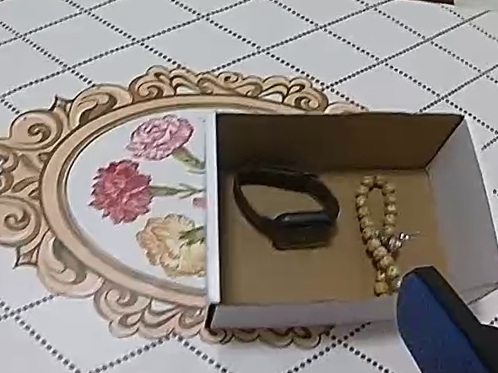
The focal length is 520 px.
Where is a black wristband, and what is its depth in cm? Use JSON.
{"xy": [291, 229], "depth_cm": 31.4}
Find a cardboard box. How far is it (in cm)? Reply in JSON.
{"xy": [427, 156], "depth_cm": 35.3}
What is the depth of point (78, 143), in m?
0.382
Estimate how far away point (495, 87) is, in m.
0.414
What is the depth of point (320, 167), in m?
0.361
